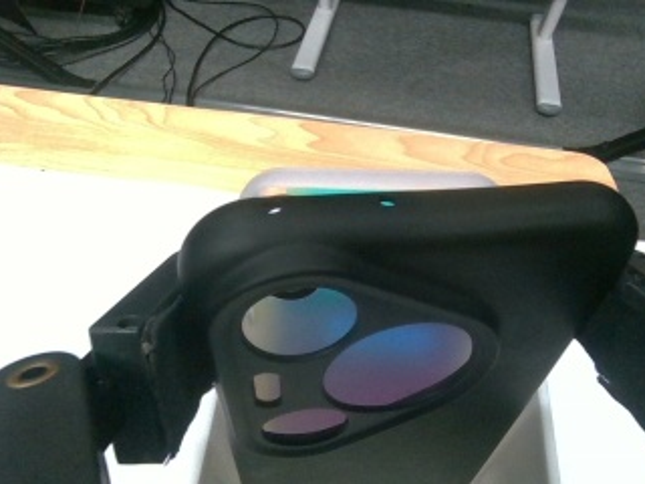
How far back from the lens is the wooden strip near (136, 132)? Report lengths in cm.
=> approx. 34.8 cm
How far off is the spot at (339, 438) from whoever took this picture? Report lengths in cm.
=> approx. 9.4 cm
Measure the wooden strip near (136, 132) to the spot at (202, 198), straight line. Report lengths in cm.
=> approx. 10.5 cm
